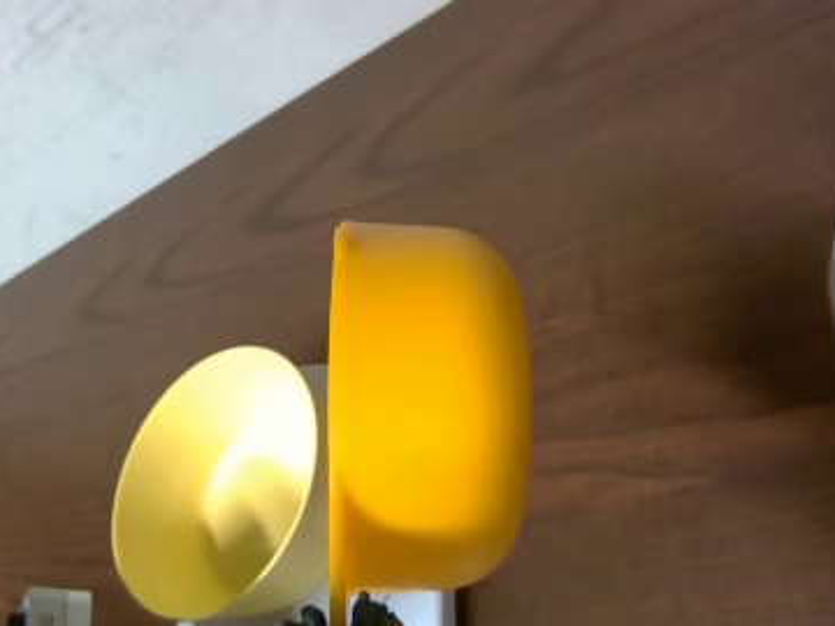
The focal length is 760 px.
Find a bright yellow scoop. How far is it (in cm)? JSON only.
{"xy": [430, 344], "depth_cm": 9.7}
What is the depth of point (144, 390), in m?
0.526
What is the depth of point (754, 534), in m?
0.254
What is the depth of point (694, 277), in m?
0.304
